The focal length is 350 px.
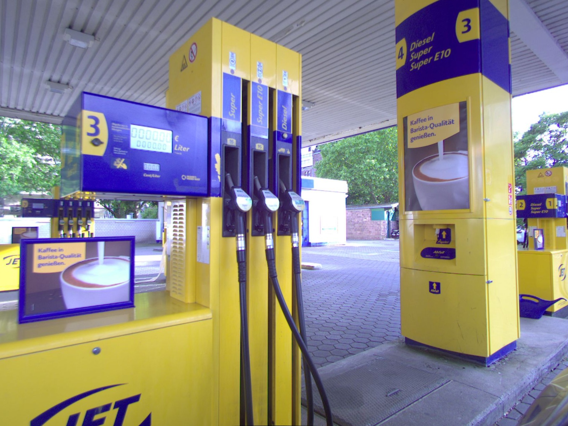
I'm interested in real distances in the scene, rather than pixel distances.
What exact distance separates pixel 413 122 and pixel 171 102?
3033 mm

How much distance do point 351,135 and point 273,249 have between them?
5.37m

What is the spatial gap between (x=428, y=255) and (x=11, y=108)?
17.9 meters

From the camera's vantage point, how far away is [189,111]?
53.3 inches

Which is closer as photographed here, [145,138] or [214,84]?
[145,138]

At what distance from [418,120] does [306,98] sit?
232 centimetres

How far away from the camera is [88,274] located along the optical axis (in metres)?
7.70

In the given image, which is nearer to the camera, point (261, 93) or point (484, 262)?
point (261, 93)

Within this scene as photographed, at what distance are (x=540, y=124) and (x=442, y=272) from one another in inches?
712

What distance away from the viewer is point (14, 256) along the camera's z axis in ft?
21.5

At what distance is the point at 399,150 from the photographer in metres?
3.90

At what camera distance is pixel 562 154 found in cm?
2217

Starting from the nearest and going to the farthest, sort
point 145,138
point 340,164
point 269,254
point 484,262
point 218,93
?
point 145,138
point 218,93
point 269,254
point 484,262
point 340,164

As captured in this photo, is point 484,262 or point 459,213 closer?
point 459,213

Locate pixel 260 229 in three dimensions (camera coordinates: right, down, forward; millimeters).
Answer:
(-1401, 921, 20818)

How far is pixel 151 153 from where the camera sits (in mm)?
1256

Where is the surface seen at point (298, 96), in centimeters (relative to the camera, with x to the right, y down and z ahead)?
(7, -54, 168)

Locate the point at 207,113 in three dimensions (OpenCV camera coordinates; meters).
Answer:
(-0.31, -0.38, 1.40)

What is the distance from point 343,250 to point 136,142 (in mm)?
19959

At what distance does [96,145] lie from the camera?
4.30 feet

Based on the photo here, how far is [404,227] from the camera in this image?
151 inches

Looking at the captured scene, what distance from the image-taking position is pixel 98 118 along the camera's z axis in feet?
4.34

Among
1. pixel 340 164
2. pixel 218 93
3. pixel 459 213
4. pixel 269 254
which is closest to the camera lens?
pixel 218 93
